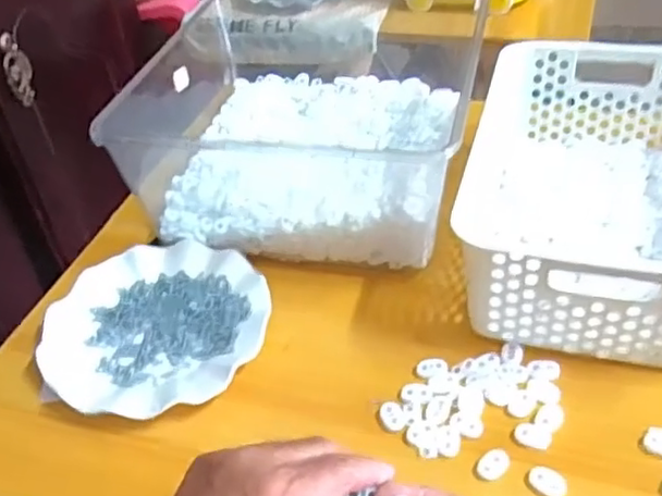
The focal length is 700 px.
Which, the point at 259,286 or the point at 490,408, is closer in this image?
the point at 490,408

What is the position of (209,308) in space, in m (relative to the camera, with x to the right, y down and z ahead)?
(-0.101, 0.050, 0.585)

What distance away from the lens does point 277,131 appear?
0.752m

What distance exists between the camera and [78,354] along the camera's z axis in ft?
1.849

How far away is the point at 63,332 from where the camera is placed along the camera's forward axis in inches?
22.59

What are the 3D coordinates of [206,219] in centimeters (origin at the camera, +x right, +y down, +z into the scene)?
(-11.4, -2.6, 64.1)

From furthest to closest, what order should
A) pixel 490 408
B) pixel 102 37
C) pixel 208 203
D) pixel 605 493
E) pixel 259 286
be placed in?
1. pixel 102 37
2. pixel 208 203
3. pixel 259 286
4. pixel 490 408
5. pixel 605 493

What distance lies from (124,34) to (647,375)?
0.896m

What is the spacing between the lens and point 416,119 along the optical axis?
28.51 inches

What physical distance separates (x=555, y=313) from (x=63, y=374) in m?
0.372

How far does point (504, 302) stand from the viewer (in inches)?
20.09

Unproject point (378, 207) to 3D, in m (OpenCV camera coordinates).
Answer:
(0.039, -0.033, 0.576)

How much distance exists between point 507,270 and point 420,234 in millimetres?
98

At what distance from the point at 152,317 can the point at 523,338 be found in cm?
30.1

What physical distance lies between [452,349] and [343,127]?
300 mm

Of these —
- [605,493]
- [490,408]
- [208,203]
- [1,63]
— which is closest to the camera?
[605,493]

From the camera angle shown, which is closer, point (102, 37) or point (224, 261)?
point (224, 261)

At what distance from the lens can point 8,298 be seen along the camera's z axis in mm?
874

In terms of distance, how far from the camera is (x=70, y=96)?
3.122 feet

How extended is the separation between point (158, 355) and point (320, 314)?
136 millimetres

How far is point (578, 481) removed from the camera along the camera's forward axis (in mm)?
453

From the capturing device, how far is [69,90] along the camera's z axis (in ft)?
3.117

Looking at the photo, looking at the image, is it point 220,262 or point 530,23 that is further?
point 530,23
